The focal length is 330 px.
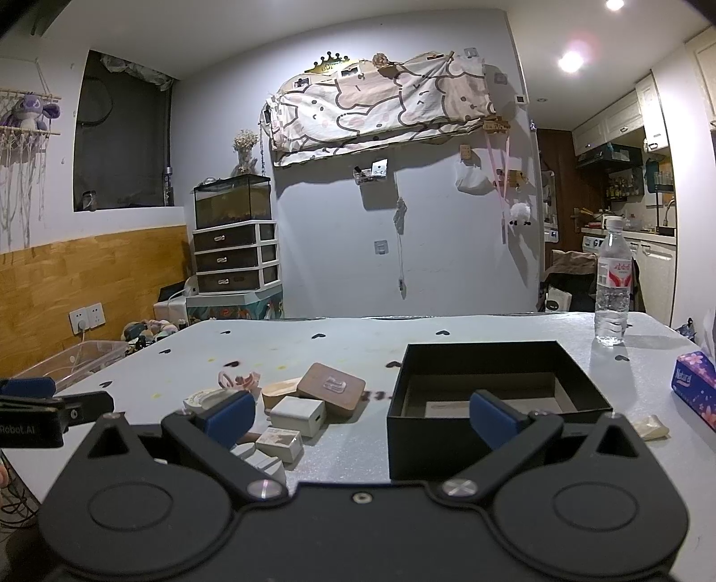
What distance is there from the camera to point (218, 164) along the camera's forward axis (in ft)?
4.572

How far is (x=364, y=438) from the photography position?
1.102 feet

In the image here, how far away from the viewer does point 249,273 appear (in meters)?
1.267

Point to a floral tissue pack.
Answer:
(696, 390)

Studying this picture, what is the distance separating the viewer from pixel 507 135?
1089mm

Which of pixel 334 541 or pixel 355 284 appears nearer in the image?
pixel 334 541

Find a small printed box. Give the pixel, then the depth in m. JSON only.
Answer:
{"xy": [280, 441], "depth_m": 0.303}

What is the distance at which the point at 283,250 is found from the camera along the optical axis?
1444 millimetres

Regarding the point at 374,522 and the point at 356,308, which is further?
the point at 356,308

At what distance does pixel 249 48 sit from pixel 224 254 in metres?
1.084

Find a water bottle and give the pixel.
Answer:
[613,291]

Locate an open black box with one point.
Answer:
(492, 390)

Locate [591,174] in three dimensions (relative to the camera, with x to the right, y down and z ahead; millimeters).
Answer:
(2317, -1400, 2633)

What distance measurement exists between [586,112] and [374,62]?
2187 millimetres

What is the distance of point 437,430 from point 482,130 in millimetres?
1236

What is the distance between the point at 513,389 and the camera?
0.387m

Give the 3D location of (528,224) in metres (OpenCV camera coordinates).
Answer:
(0.637, -0.336, 1.166)

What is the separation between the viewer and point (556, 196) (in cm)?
283.8

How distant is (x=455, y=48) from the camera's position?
1.035 m

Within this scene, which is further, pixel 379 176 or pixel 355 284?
pixel 355 284

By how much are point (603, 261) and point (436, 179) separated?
2.867ft
